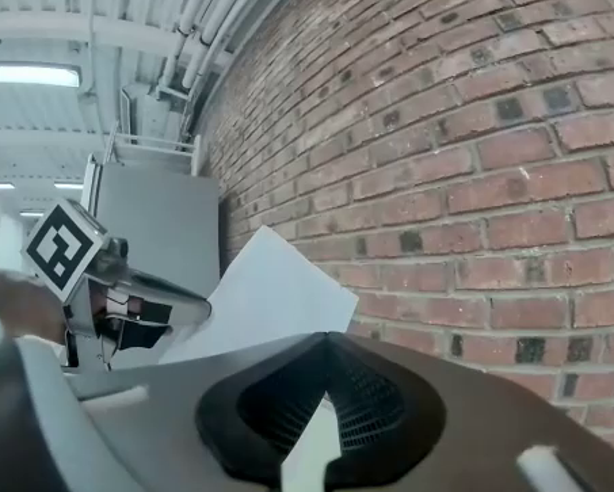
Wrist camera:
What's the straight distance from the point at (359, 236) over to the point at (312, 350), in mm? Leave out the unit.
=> 326
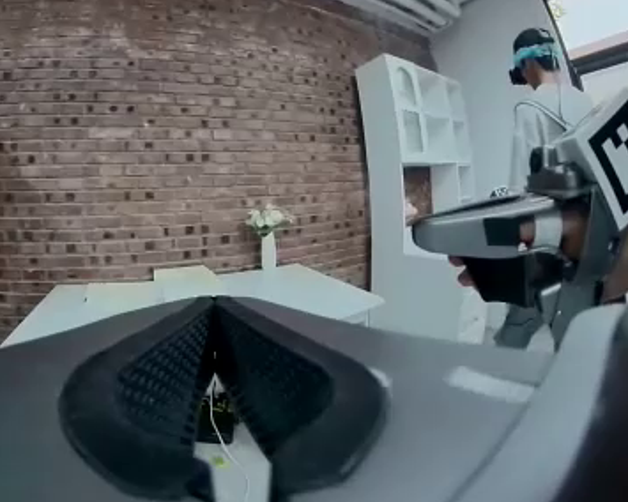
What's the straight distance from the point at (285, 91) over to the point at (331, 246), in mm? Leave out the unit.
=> 966
